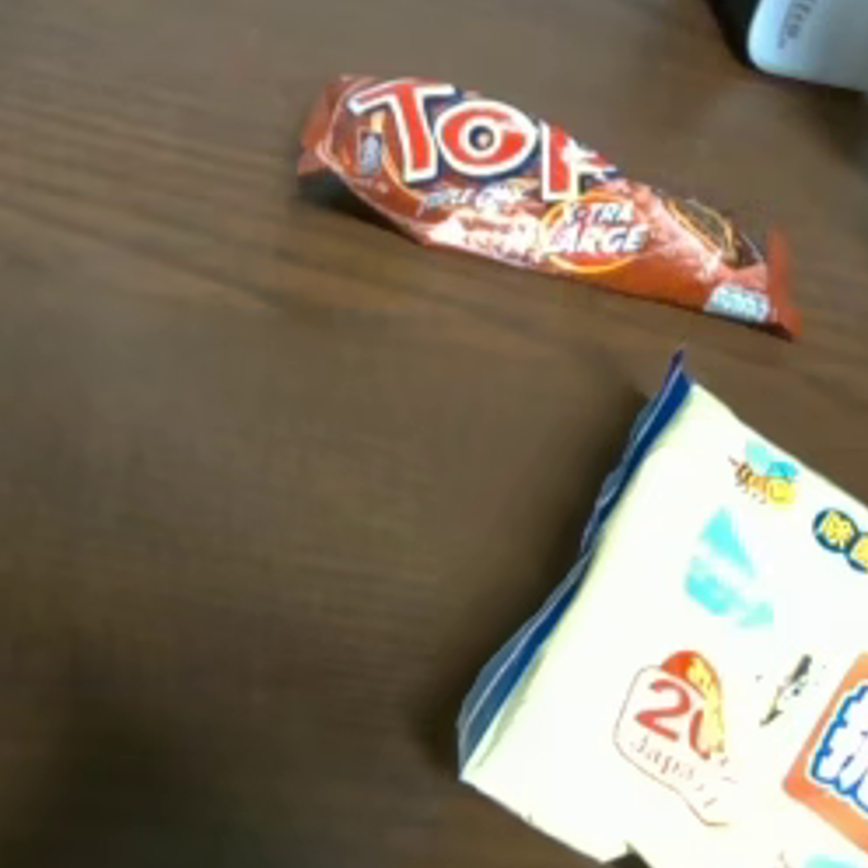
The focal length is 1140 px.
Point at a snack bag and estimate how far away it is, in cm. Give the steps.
Location: (463, 169)
Opposite edges: (309, 121), (784, 280)
Size in pixels = sqrt((784 - 309)^2 + (280 - 121)^2) = 501 px
Actual size: about 15.9 cm
Distance from the camera = focal length * actual size / size in pixels = 1140 * 15.9 / 501 = 36.2 cm
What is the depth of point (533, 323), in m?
0.339
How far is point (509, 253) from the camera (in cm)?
34.8
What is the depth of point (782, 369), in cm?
36.0
